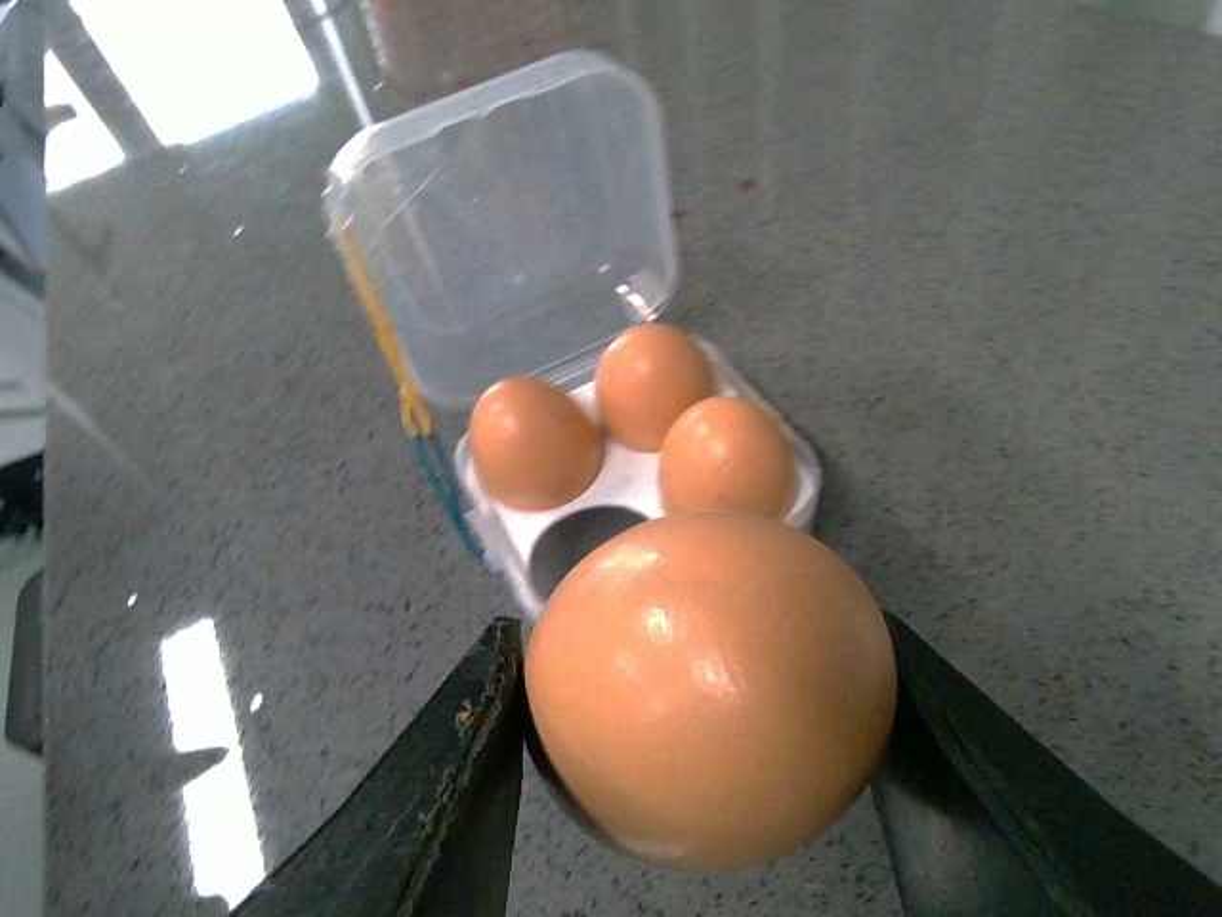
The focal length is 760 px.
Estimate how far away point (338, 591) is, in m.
0.280
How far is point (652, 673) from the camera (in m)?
0.077
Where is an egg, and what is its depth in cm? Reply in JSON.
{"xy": [711, 660], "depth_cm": 7.6}
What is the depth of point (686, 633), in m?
0.078
